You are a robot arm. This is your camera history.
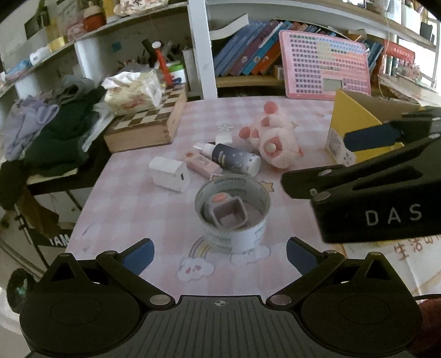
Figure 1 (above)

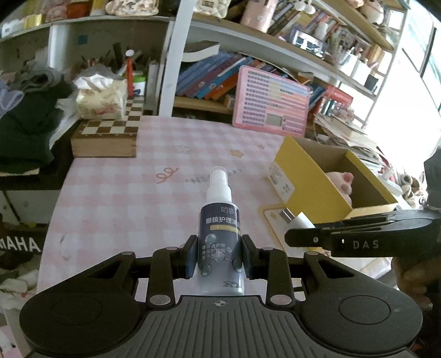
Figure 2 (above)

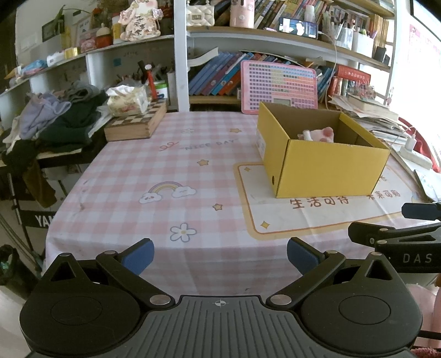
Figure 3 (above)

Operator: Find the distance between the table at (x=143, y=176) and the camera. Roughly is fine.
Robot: 415 mm
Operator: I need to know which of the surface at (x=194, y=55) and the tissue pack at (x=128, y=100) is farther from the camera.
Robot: the surface at (x=194, y=55)
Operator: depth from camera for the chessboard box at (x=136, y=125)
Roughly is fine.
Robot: 530 mm
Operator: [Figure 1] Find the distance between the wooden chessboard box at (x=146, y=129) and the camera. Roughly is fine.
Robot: 373 mm
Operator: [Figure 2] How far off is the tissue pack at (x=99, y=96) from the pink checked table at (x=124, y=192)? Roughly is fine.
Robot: 231 mm
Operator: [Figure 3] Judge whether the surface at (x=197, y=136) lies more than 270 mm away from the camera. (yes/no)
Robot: yes
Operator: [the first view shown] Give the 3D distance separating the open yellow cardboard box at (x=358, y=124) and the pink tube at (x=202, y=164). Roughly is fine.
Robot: 240 mm
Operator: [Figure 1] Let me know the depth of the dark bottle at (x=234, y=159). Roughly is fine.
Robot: 298 mm
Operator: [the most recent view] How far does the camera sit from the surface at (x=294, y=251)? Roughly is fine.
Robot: 121 mm
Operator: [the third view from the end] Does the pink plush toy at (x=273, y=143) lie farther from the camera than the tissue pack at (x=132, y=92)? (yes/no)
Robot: no
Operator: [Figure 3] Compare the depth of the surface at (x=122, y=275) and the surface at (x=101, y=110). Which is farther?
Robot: the surface at (x=101, y=110)
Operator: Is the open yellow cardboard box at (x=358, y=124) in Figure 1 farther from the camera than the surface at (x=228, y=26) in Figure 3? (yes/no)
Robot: no
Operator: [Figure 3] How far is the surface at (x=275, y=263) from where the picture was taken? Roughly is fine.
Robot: 306 mm
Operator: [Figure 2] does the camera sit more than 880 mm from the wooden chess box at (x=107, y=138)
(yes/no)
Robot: no
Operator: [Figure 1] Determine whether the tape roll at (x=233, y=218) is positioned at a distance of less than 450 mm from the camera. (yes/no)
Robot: yes
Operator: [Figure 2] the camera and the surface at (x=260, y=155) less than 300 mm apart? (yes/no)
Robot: no
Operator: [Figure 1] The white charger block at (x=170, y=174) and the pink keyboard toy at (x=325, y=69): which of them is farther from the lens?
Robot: the pink keyboard toy
